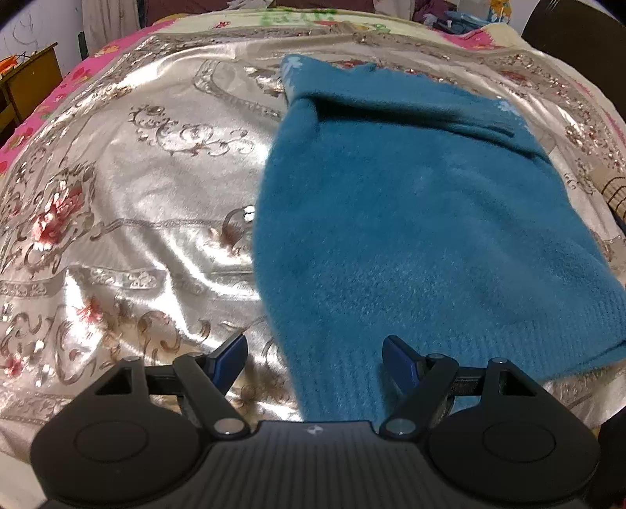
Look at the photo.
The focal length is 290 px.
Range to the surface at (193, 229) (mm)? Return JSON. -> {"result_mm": 209}
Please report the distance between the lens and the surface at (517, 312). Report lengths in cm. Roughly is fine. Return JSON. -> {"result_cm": 19}
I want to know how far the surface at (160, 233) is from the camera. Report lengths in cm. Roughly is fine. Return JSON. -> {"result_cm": 20}
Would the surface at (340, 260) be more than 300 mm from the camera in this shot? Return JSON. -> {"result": false}
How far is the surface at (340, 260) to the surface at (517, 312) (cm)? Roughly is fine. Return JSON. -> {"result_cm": 15}
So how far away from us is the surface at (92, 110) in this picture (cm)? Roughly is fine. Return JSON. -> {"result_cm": 32}
